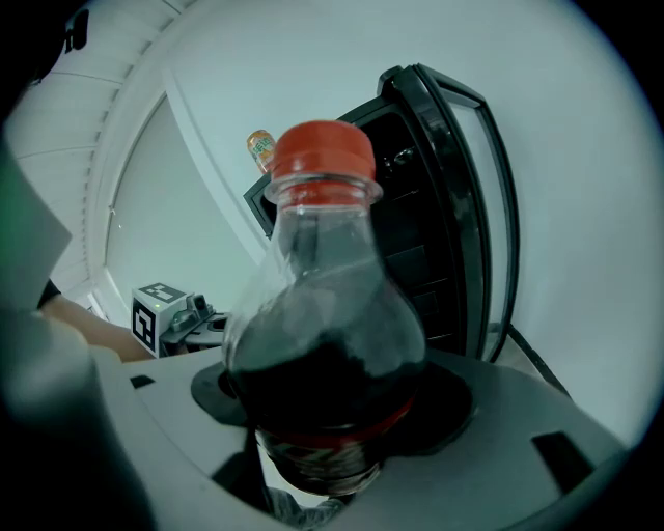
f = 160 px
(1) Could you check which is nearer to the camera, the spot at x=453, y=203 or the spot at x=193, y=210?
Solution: the spot at x=453, y=203
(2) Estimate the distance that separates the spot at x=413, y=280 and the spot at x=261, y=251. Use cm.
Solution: roughly 74.6 cm
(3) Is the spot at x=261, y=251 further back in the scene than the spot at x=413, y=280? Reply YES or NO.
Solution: YES
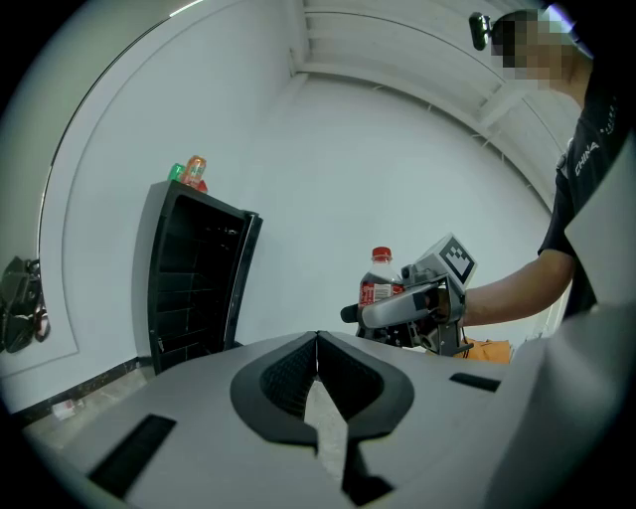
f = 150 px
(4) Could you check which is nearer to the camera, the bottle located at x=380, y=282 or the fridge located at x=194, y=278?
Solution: the bottle
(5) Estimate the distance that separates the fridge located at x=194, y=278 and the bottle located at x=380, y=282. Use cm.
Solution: roughly 96.6 cm
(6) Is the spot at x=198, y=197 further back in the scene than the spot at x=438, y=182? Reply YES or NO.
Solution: NO
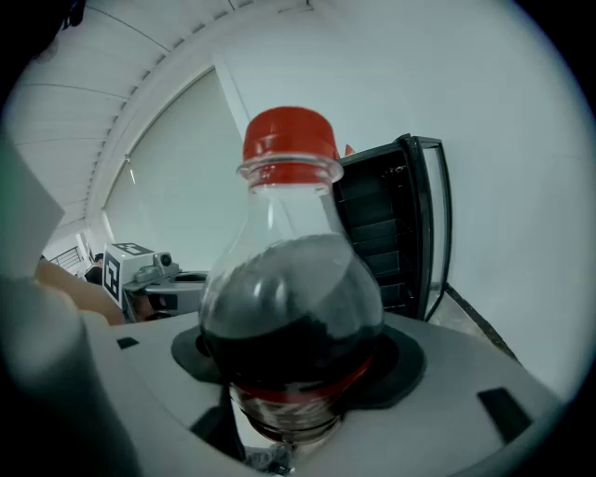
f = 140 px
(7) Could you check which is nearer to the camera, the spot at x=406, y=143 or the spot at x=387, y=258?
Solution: the spot at x=406, y=143
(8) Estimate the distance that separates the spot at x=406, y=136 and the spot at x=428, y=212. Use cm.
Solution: roughly 29.3 cm
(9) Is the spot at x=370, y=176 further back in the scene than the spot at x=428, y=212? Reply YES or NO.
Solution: YES
